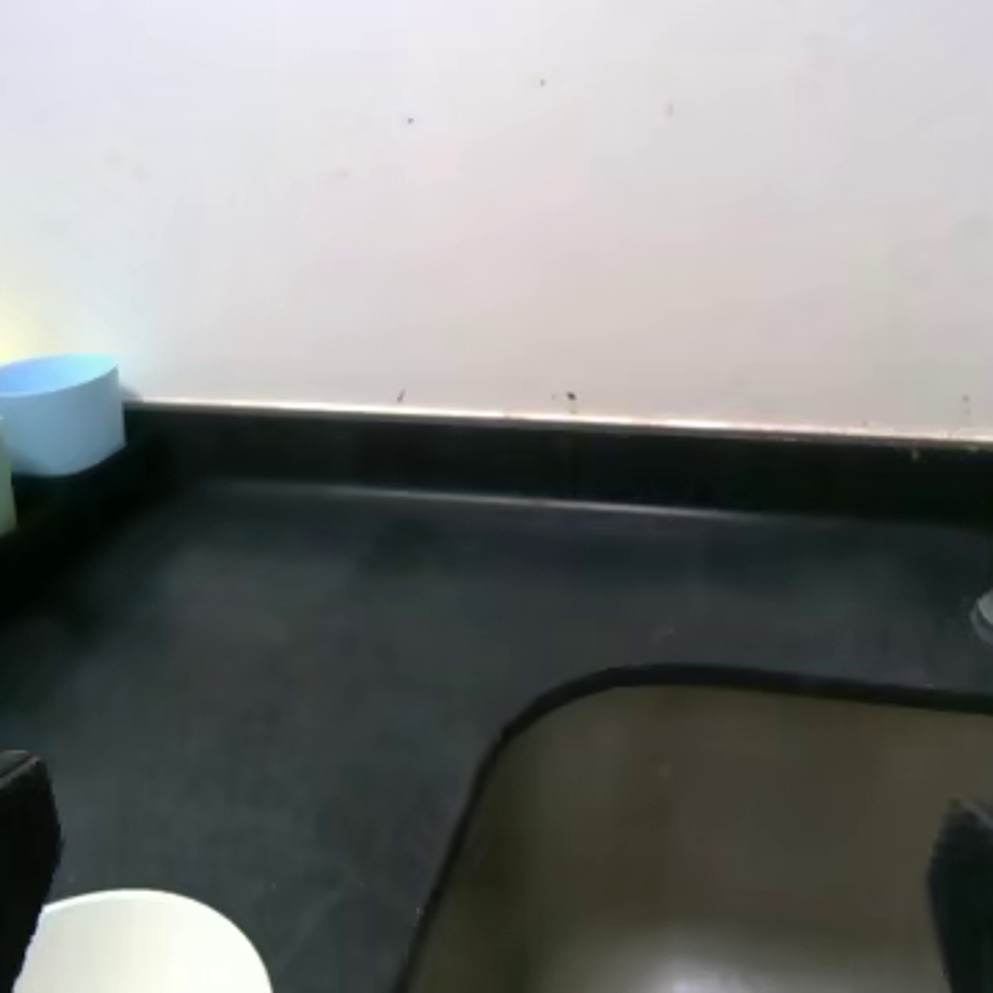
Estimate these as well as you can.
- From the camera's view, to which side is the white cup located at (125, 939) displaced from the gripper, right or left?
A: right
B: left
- B
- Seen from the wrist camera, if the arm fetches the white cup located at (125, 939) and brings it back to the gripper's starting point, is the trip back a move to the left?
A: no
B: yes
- A
